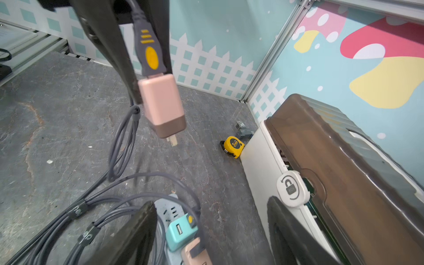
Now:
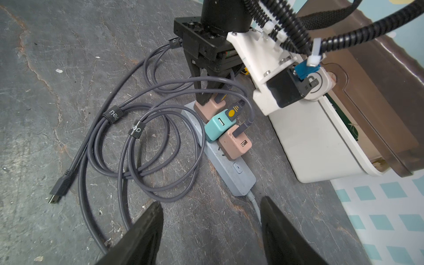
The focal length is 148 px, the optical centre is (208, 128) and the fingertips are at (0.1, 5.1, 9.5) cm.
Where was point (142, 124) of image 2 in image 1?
[95, 230]
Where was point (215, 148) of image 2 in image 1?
[177, 261]
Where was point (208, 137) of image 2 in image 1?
[168, 245]
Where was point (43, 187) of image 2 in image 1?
out of view
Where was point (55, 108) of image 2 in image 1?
[26, 201]
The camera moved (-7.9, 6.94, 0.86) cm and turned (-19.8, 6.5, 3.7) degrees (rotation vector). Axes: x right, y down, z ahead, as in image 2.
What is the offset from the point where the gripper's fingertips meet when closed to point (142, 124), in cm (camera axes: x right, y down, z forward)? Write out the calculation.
In image 1: (95, 230)
Lens distortion: small, but non-square pixels can throw off triangulation
Estimated depth ~ 20.3 cm
Right of the camera = (x - centre x) * depth / focal length = (142 - 208) * 20.3 / 148 = -9.1 cm
Down from the camera = (y - centre y) * depth / focal length = (124 - 128) * 20.3 / 148 = -0.5 cm
From the fingertips = (right, down, depth) - fingertips = (-9.1, -0.5, 20.3) - (0.1, 5.1, 9.5) = (-9.2, -5.6, 10.8) cm
Between the fingers? no
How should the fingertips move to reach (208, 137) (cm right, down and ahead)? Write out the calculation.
In image 1: (168, 245)
Lens distortion: small
With the camera's turn undone = (168, 245) rotated by (19.8, -6.5, -3.7) degrees = (163, 182)
Parallax in x = 163 - 208 = -45 px
Pixels from centre = 163 - 208 = -45 px
Depth = (focal length * move right - pixels from centre * move ahead) / parallax = (148 * (-7.9) - (-45) * 0.86) / (-45) = (-1169.2 - (-38.7)) / (-45) = -1130.5 / (-45) = 25.1 cm
Right of the camera ~ -0.1 cm
Down from the camera ~ 1.3 cm
From the fingertips = (right, down, depth) - fingertips = (-0.1, 1.3, 25.1) - (0.1, 5.1, 9.5) = (-0.2, -3.8, 15.6) cm
Between the fingers? no
